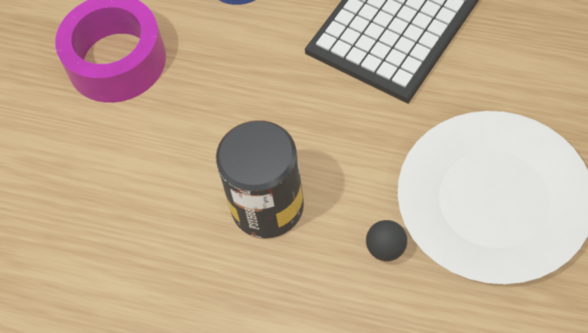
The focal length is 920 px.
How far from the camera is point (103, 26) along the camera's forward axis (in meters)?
1.034

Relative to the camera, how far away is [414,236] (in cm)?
88.6

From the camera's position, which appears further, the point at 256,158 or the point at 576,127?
the point at 576,127

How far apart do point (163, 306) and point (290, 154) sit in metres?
0.198

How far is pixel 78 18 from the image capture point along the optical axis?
1.004 m

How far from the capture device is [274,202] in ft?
2.772

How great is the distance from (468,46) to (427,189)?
7.39 inches

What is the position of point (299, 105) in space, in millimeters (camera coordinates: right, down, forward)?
(6, -65, 985)

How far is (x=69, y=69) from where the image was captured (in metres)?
0.972

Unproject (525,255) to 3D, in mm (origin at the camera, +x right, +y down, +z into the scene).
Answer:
(220, 84, 873)

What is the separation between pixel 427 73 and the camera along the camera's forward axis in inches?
38.78

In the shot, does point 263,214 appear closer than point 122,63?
Yes

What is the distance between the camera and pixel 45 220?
941mm

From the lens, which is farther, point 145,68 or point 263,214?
point 145,68

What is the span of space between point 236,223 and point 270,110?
140mm

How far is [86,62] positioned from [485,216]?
44.3 cm

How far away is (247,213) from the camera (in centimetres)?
86.4
